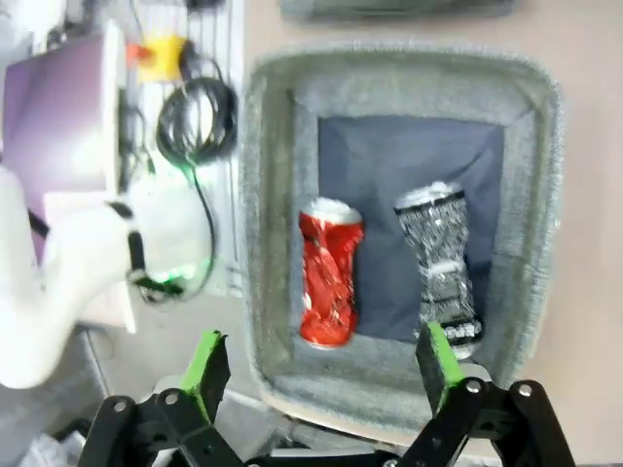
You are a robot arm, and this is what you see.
Report the depth value at the spot at (452, 411). (Unit: inches) -> 3.2 in
Report the depth value at the spot at (272, 114). (Unit: inches) -> 10.6 in
Report the depth value at the spot at (355, 21). (Unit: inches) -> 10.7 in
